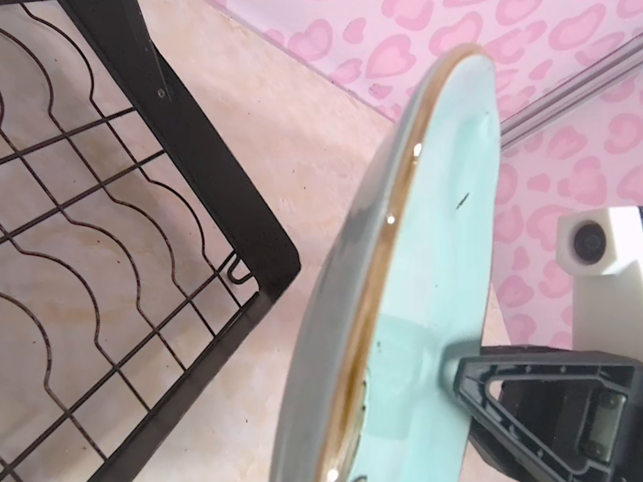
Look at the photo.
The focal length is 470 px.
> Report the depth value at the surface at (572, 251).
262 millimeters
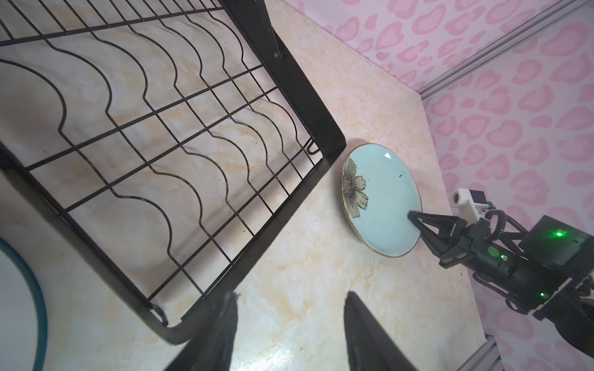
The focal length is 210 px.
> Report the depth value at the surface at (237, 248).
241 millimeters
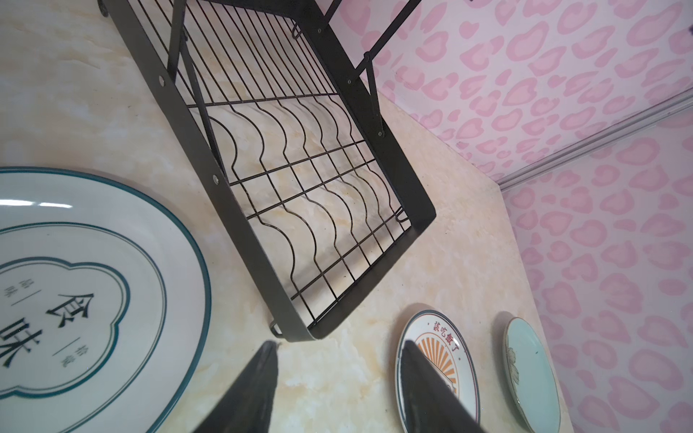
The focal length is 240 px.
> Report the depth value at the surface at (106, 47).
250 millimeters
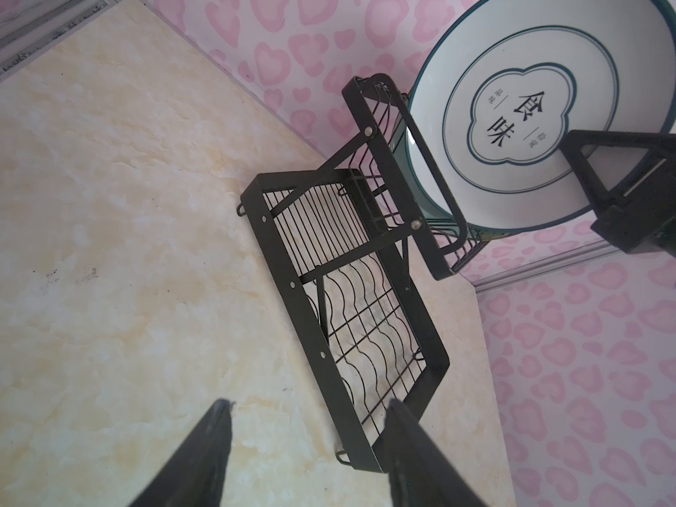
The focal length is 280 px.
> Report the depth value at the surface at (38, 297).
230 millimeters
